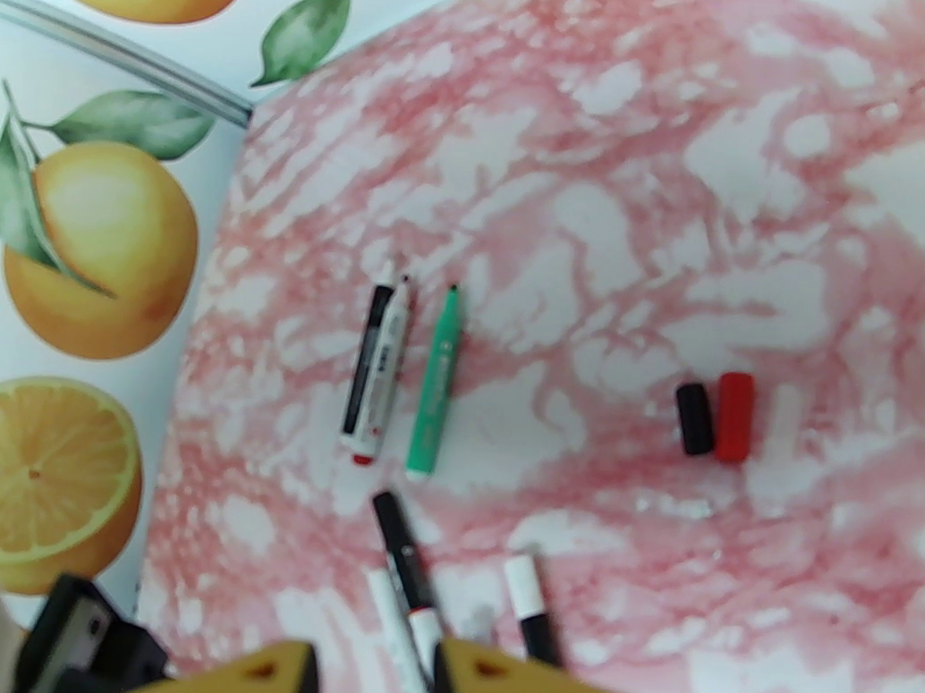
**Question:** When painting this scene from back to front, would the white red-ended pen located at (x=387, y=375) be painted before the loose red cap located at (x=734, y=417)? Answer in JSON.
**Answer:** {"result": "yes"}

**Question:** If this photo were flipped top-to-bottom, would the white red-ended pen located at (x=387, y=375) appear to the left or right of the loose red cap located at (x=734, y=417)? Answer in JSON.
**Answer:** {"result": "left"}

**Question:** Which side of the image centre is crowded by the loose red cap located at (x=734, y=417), right or left? Answer in JSON.
**Answer:** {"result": "right"}

